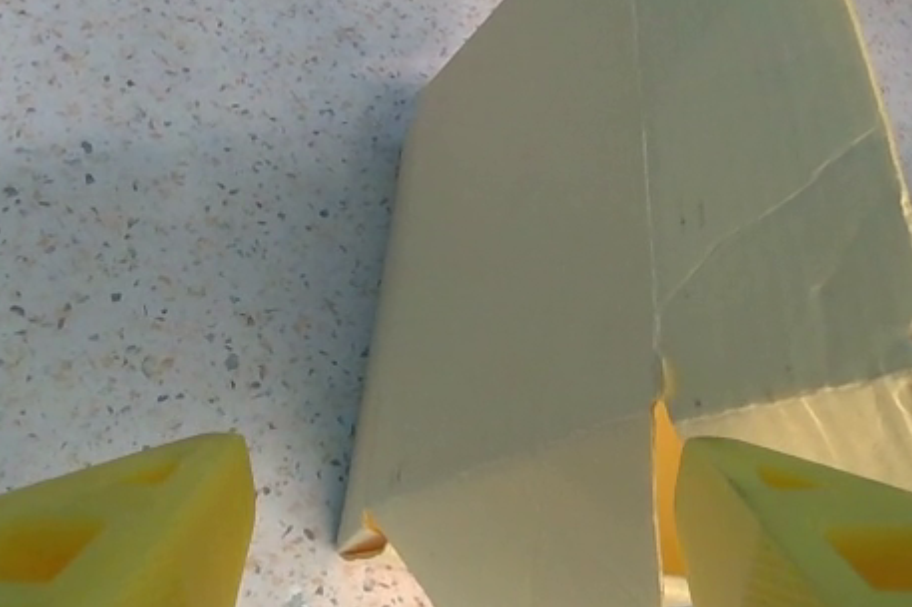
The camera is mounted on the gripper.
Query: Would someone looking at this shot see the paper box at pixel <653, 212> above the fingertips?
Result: Yes.
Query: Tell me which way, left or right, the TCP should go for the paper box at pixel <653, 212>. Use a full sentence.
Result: With the gripper as reference, the paper box at pixel <653, 212> sits to the right.
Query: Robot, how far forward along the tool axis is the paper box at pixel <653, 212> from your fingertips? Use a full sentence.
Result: Along where the gripper points, the separation between its tips and the paper box at pixel <653, 212> is 2.3 inches.
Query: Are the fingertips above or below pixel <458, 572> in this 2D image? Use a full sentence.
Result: In the 2D image, the fingertips are above pixel <458, 572>.
